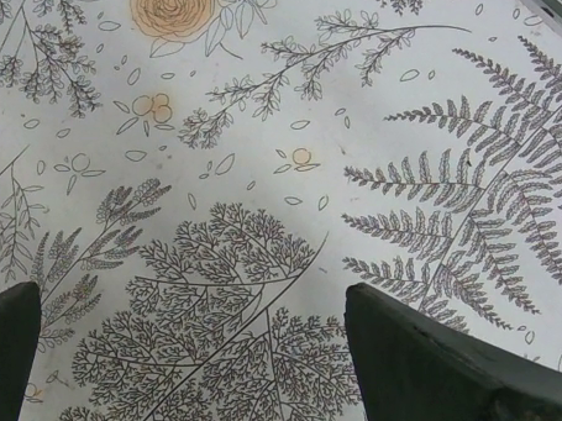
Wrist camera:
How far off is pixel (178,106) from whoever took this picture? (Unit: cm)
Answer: 23.0
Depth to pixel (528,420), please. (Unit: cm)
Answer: 7.3
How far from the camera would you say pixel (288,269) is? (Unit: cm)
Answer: 21.9
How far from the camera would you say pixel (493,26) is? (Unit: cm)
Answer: 25.0
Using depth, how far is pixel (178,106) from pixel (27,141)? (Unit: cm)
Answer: 6.8
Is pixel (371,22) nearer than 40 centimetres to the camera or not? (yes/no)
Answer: yes
